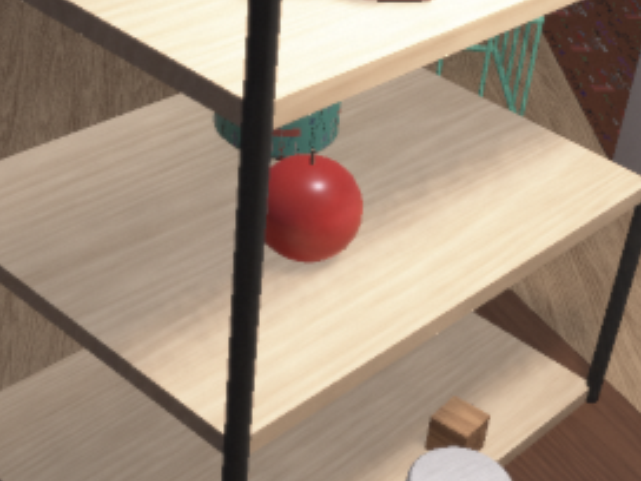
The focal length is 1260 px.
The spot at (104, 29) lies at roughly 59.4 cm from the camera.
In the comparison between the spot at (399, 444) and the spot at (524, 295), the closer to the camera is the spot at (399, 444).
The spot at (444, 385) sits 100.1 cm from the camera.
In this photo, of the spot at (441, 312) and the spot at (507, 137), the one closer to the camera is the spot at (441, 312).
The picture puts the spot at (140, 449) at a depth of 91.4 cm.
